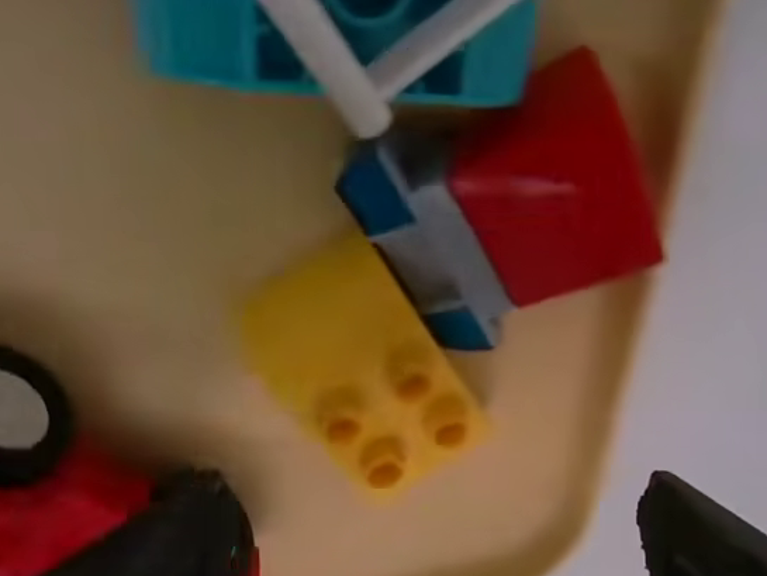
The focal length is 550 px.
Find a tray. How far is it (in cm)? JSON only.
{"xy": [140, 200], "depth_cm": 9.9}
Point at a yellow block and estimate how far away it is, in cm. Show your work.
Position in the image: (339, 344)
Edges: (288, 270), (423, 473)
Size in the image = √((423 − 288)² + (473 − 270)²) = 244 px
True size ≈ 5.2 cm
Distance from the camera = focal length × true size ÷ size in the image = 550 × 5.2 ÷ 244 = 11.7 cm
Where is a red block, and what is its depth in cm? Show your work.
Position in the image: (549, 189)
Edges: (465, 213), (633, 150)
Size in the image = √((633 − 465)² + (213 − 150)²) = 179 px
True size ≈ 3.0 cm
Distance from the camera = focal length × true size ÷ size in the image = 550 × 3.0 ÷ 179 = 9.2 cm
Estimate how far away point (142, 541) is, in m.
0.067
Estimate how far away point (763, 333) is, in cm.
16.6
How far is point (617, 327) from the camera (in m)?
0.144
